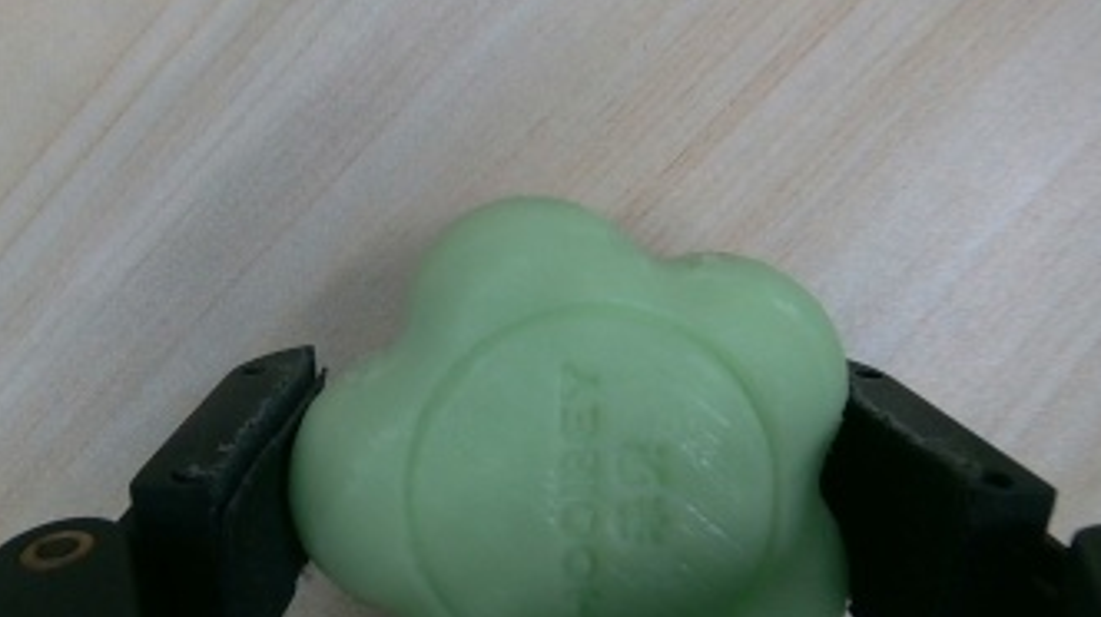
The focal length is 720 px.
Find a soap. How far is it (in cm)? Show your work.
Location: (558, 459)
Edge pixels: (293, 474), (817, 474)
Size in the image = 817 − 293 = 524 px
Real size ≈ 5.5 cm
Depth = focal length × real size / size in the image = 720 × 5.5 / 524 = 7.6 cm
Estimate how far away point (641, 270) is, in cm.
7.4
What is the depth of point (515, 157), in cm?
11.3
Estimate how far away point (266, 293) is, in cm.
11.3
